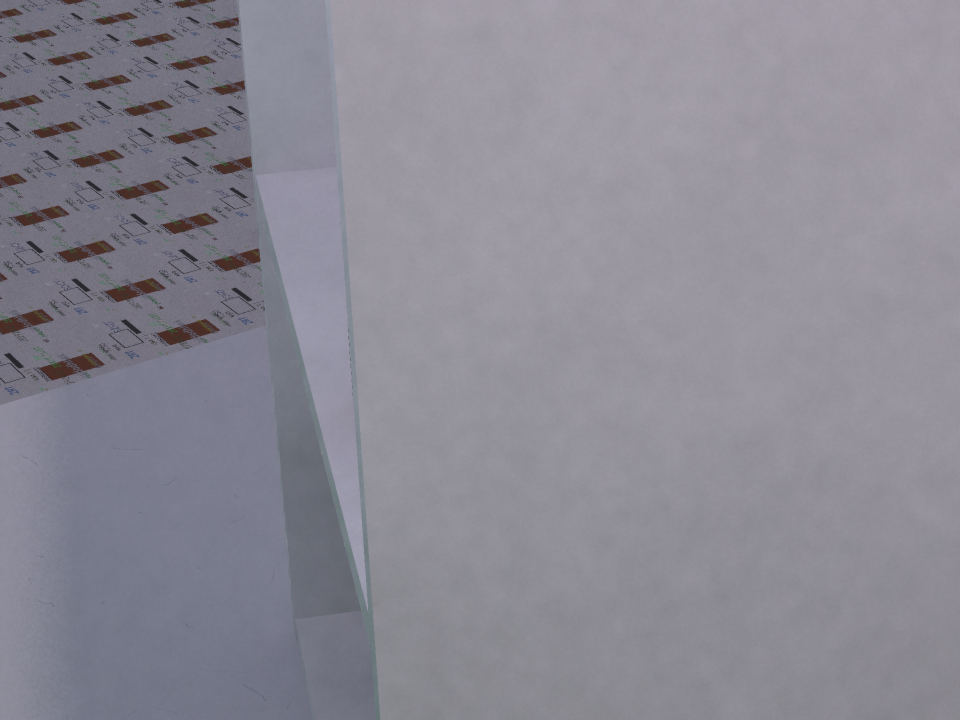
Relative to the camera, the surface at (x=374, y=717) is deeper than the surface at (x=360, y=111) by five hundred forty millimetres.
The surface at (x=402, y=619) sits seven hundred fifty-five millimetres from the camera.
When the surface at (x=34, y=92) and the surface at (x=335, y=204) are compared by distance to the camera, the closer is the surface at (x=335, y=204).
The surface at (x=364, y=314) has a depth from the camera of six hundred ninety-nine millimetres.
